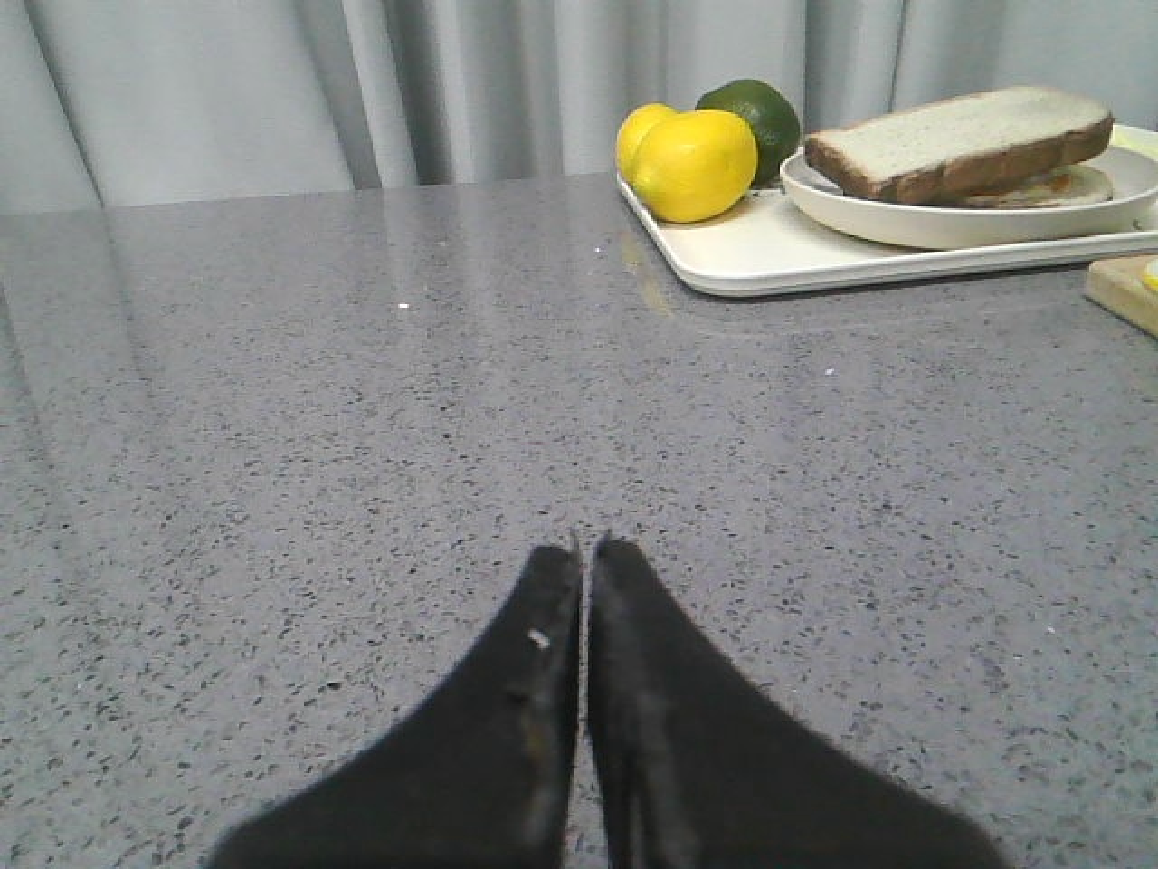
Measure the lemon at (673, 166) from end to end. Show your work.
Actual size ≈ 7.4 cm
Edges: (630, 166), (755, 166)
Size in the image = 755 - 630 = 125 px
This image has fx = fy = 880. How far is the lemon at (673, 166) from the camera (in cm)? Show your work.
Distance from the camera = focal length · actual size / size in the image = 880 · 7.4 / 125 = 52.1 cm
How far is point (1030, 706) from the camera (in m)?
0.190
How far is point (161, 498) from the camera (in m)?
0.291
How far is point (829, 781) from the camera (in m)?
0.066
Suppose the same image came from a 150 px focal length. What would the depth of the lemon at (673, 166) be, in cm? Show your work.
Distance from the camera = focal length · actual size / size in the image = 150 · 7.4 / 125 = 8.9 cm
